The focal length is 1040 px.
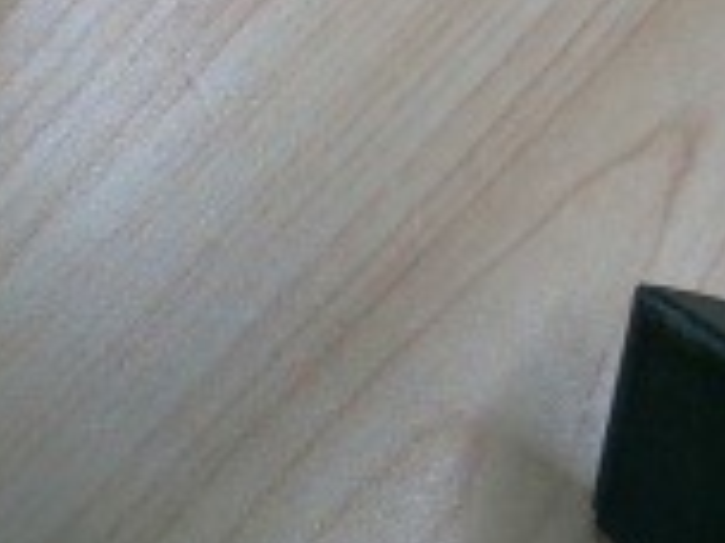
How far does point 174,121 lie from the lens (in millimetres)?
123

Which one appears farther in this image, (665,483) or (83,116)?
(83,116)

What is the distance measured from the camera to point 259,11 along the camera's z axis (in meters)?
0.134

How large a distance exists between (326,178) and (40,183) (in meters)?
0.033

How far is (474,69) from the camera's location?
0.135 m

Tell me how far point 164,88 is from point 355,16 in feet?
0.087

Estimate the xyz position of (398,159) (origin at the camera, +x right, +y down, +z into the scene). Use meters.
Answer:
(0.003, -0.013, 0.126)

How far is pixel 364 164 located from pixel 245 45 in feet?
0.072

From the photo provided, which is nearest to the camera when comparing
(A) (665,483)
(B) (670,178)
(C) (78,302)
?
(A) (665,483)

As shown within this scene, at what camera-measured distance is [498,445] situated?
0.110m

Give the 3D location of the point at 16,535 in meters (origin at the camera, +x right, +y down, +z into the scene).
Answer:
(-0.033, 0.026, 0.095)

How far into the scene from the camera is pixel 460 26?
13.8 centimetres

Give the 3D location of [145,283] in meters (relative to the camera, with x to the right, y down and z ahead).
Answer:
(-0.024, 0.001, 0.111)

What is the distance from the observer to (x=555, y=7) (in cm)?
14.3

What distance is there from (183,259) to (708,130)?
0.216 ft

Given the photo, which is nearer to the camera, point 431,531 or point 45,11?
point 431,531

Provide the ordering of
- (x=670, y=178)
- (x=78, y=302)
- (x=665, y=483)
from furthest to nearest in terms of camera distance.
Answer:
1. (x=670, y=178)
2. (x=78, y=302)
3. (x=665, y=483)

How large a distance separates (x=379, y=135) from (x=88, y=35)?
0.037 m

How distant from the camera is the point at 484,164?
0.420 feet

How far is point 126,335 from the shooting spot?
10.8 centimetres

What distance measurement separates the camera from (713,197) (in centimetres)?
13.2

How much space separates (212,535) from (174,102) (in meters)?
0.053
